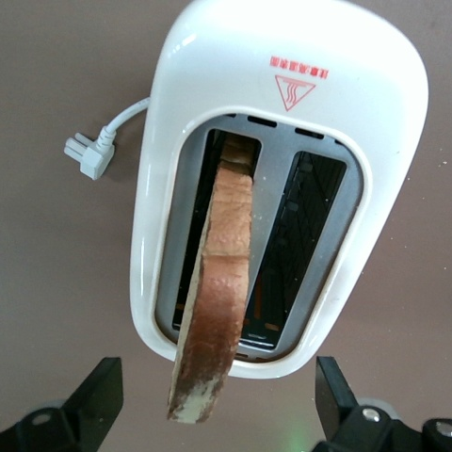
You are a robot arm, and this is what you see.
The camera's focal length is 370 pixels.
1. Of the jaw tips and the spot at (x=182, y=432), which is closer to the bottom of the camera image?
The spot at (x=182, y=432).
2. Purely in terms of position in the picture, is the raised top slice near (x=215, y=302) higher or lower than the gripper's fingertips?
Higher.
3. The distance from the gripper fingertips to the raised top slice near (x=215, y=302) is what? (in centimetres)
Roughly 5.1 centimetres.
